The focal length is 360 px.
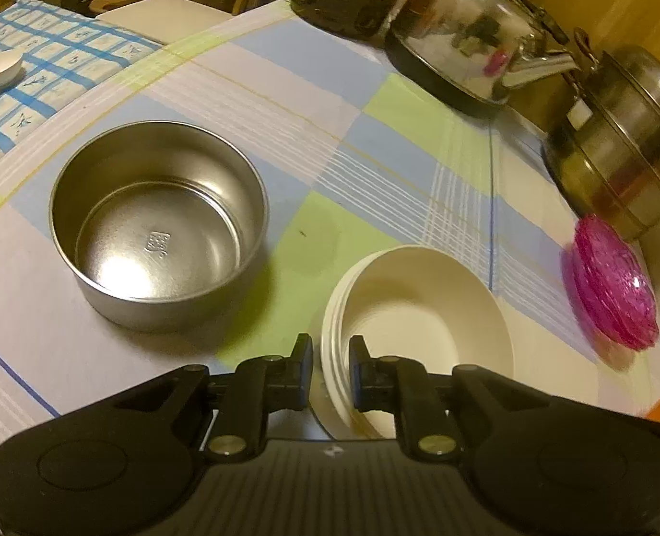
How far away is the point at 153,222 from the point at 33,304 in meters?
0.09

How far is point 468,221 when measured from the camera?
0.33m

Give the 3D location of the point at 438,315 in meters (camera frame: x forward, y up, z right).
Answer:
(0.211, -0.029, 0.066)

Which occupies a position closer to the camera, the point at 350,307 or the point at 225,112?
the point at 350,307

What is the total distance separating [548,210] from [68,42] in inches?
44.55

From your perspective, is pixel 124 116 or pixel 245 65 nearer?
pixel 124 116

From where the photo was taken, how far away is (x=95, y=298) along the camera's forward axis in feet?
0.45

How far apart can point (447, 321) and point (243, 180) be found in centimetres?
14.6

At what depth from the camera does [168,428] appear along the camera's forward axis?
6.3cm

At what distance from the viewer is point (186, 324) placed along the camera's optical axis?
0.17 m

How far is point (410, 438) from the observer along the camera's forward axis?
0.210 feet

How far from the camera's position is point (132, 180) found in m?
0.20

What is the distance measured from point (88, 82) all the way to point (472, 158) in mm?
771

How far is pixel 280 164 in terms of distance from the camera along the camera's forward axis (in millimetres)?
267

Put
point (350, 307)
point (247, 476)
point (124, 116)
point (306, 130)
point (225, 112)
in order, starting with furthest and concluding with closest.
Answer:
point (306, 130)
point (225, 112)
point (124, 116)
point (350, 307)
point (247, 476)

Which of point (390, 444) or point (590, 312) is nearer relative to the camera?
point (390, 444)

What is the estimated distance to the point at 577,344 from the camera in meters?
0.30

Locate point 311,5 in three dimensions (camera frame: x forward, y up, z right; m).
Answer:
(0.415, 0.376, -0.028)

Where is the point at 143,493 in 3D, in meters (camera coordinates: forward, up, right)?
(0.044, -0.037, -0.030)

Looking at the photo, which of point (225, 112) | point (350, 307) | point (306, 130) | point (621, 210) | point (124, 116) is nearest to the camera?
point (350, 307)

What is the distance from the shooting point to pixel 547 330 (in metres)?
0.29

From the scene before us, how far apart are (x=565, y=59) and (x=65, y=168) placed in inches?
19.76

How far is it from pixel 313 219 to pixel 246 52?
23.4cm
